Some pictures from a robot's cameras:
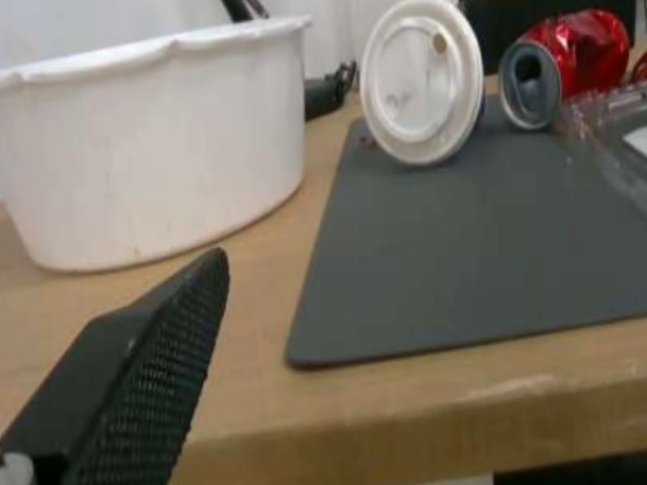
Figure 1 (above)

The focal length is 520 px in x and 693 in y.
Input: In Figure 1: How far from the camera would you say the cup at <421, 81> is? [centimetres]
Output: 34.7 cm
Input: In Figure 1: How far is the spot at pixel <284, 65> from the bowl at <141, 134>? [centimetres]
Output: 9.1 cm
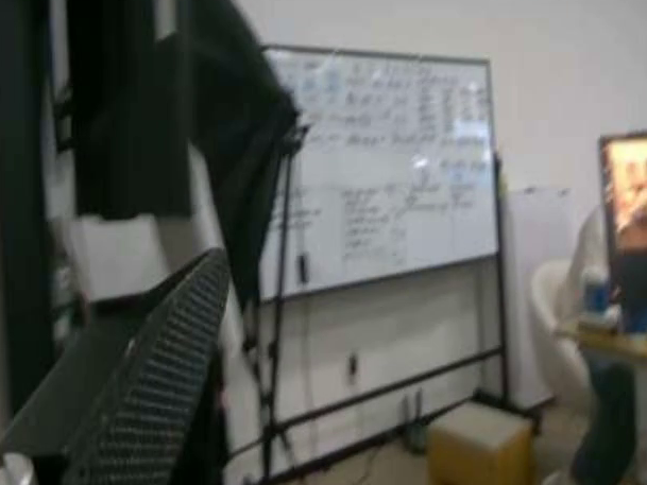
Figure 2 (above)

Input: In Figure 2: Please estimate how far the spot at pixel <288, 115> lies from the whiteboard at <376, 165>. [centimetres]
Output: 140.0 cm
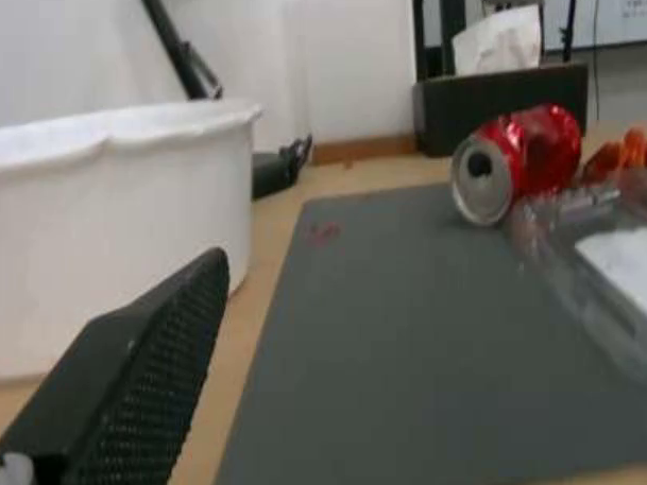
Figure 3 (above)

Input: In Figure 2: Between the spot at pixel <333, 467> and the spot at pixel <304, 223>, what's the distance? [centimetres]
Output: 101.3 cm
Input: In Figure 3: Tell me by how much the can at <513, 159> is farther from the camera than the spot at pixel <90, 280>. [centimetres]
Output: 8.5 cm
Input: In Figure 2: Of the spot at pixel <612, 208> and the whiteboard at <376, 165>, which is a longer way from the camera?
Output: the whiteboard at <376, 165>
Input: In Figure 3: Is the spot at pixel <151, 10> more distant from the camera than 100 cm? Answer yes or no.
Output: no
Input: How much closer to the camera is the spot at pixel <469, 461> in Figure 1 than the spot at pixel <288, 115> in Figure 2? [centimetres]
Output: 103.1 cm
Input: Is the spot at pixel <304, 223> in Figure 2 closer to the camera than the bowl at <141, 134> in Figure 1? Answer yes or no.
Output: no
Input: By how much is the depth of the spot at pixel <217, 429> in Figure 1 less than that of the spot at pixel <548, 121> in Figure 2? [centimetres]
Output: 298.1 cm
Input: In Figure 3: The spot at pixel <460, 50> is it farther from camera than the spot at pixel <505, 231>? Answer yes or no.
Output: yes
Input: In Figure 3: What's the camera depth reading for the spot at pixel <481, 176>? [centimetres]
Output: 39.3 cm
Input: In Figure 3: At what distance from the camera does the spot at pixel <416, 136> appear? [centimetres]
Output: 72.9 cm
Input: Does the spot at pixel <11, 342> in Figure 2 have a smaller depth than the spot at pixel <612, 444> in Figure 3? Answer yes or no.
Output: no
